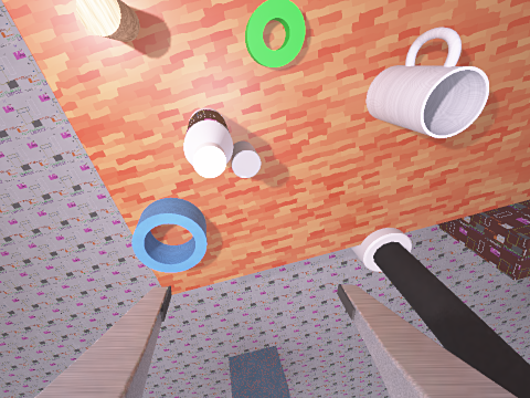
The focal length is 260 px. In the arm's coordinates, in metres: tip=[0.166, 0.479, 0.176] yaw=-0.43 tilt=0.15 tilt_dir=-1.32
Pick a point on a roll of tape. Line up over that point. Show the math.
Roll of tape: pixel (289, 24)
Where the gripper would land: (225, 163)
Error right in the image ≈ 0.082 m
Error up in the image ≈ 0.130 m
Image right, in the arm's axes = (cos(yaw), sin(yaw)) = (cos(-0.43), sin(-0.43)) = (0.909, -0.417)
Image up, in the arm's axes = (-sin(yaw), cos(yaw)) = (0.417, 0.909)
Move = error right * image right + error up * image up = 0.082 * (0.909, -0.417) + 0.130 * (0.417, 0.909) = (0.129, 0.084) m
Target = tip + move = (0.166, 0.479) + (0.129, 0.084) = (0.295, 0.563) m
Length of the move = sqrt(0.129^2 + 0.084^2) = 0.154 m
Lined up to begin with (within 0.02 m)? 0.154 >= 0.02, so no
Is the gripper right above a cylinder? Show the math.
Cylinder: pixel (244, 159)
Where the gripper would land: (225, 163)
Error right in the image ≈ 0.029 m
Error up in the image ≈ -0.020 m
Image right, in the arm's axes = (cos(yaw), sin(yaw)) = (cos(-0.43), sin(-0.43)) = (0.909, -0.417)
Image up, in the arm's axes = (-sin(yaw), cos(yaw)) = (0.417, 0.909)
Move = error right * image right + error up * image up = 0.029 * (0.909, -0.417) + (-0.020) * (0.417, 0.909) = (0.018, -0.030) m
Target = tip + move = (0.166, 0.479) + (0.018, -0.030) = (0.184, 0.449) m
Length of the move = sqrt(0.018^2 + (-0.030)^2) = 0.035 m
Lined up (within 0.02 m)? 0.035 >= 0.02, so no
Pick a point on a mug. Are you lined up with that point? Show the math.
Mug: pixel (414, 85)
Where the gripper would land: (225, 163)
Error right in the image ≈ 0.209 m
Error up in the image ≈ 0.069 m
Image right, in the arm's axes = (cos(yaw), sin(yaw)) = (cos(-0.43), sin(-0.43)) = (0.909, -0.417)
Image up, in the arm's axes = (-sin(yaw), cos(yaw)) = (0.417, 0.909)
Move = error right * image right + error up * image up = 0.209 * (0.909, -0.417) + 0.069 * (0.417, 0.909) = (0.219, -0.024) m
Target = tip + move = (0.166, 0.479) + (0.219, -0.024) = (0.385, 0.455) m
Length of the move = sqrt(0.219^2 + (-0.024)^2) = 0.220 m
Lined up (within 0.02 m)? 0.220 >= 0.02, so no
